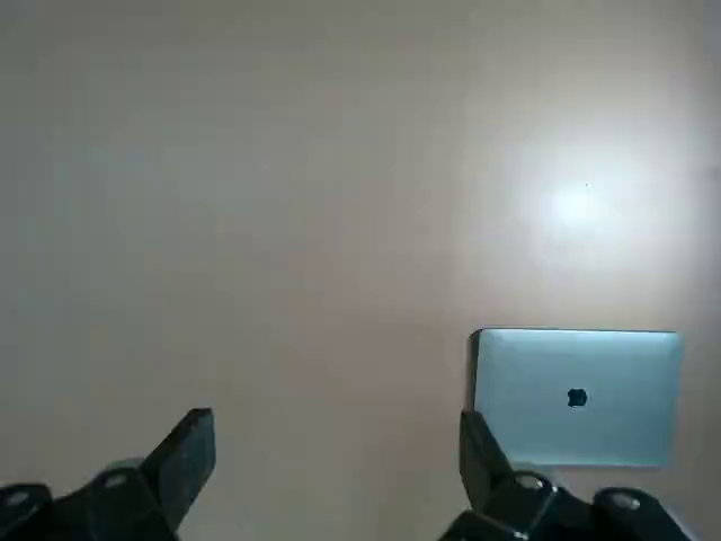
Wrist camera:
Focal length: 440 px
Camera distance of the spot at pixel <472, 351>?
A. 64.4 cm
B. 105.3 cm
A. 64.4 cm
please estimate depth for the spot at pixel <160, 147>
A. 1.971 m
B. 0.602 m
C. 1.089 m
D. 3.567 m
B. 0.602 m
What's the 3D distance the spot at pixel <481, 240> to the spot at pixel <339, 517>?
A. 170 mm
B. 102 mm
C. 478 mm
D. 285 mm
C. 478 mm
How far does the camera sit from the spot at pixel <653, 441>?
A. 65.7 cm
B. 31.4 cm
A. 65.7 cm
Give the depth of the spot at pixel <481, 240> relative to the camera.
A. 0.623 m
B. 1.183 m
A. 0.623 m
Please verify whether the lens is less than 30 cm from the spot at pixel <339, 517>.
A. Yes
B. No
B. No
